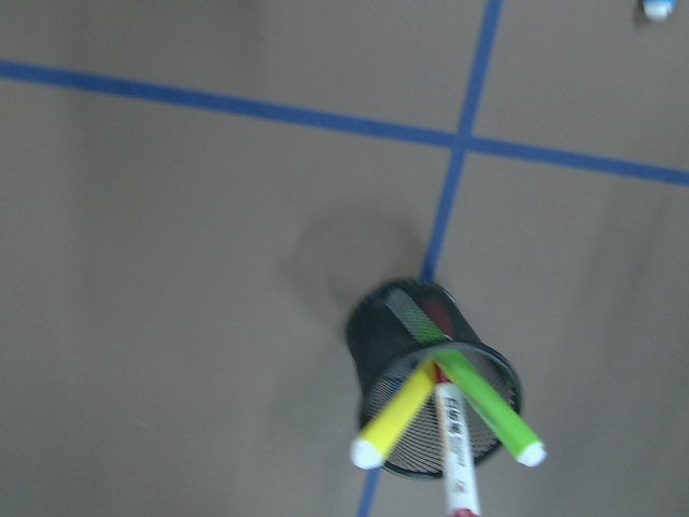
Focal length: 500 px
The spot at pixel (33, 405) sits 13.7 in from the camera.
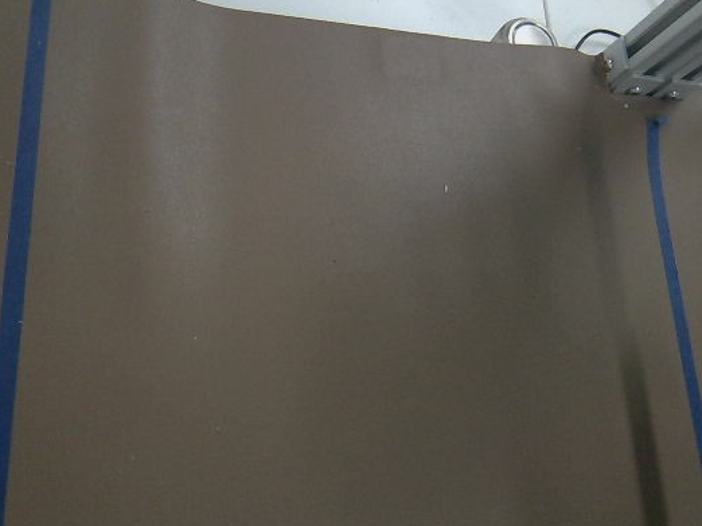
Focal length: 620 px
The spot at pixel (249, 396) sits 12.9 in from the camera.
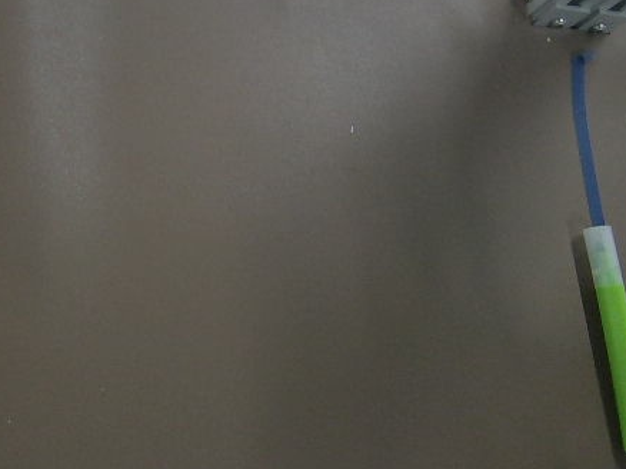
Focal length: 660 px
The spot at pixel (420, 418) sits 14.0 in from the camera.
